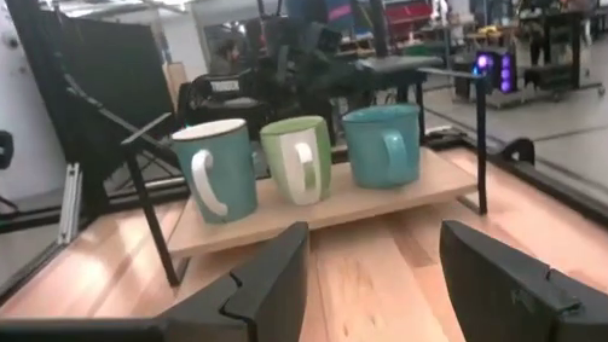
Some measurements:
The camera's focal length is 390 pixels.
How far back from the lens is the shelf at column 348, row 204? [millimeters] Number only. 503
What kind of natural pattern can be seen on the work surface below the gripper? wood grain in planks
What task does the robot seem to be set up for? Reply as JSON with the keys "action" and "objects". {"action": "picking up or placing", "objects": "mugs"}
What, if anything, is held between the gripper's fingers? nothing
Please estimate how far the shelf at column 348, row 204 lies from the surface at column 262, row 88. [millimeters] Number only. 317
